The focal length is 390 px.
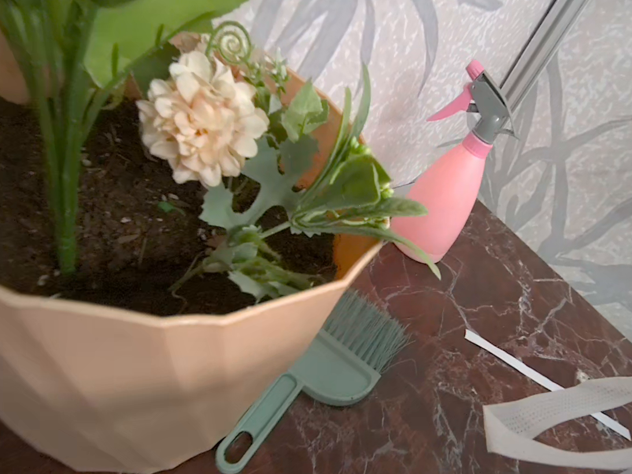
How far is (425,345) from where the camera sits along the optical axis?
386 mm

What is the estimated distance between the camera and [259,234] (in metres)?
0.171

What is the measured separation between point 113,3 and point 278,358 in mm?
122

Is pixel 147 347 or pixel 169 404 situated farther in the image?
pixel 169 404

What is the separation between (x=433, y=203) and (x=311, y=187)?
311 mm

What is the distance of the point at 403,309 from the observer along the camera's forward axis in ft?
1.347

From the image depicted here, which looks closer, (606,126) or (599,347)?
(599,347)

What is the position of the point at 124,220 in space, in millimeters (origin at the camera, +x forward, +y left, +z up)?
(199, 88, 6)

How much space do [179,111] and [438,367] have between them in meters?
0.323

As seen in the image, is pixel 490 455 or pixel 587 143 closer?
pixel 490 455

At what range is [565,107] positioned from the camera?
603 mm

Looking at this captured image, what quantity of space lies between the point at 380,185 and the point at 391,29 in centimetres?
30.7

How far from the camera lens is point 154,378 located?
128 mm

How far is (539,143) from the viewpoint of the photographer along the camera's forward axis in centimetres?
64.1

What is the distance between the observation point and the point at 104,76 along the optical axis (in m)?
0.139

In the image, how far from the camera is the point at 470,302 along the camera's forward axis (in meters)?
0.460

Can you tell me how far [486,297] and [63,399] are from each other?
0.459 metres

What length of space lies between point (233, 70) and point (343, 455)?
249 mm

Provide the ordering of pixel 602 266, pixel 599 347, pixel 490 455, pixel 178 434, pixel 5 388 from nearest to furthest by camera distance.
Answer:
pixel 5 388, pixel 178 434, pixel 490 455, pixel 599 347, pixel 602 266

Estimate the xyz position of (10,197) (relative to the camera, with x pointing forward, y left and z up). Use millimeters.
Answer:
(188, 128, 14)

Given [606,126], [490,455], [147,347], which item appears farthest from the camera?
[606,126]

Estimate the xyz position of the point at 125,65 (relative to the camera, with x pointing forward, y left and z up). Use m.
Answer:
(0.141, 0.060, 0.051)

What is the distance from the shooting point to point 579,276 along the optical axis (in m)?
0.631
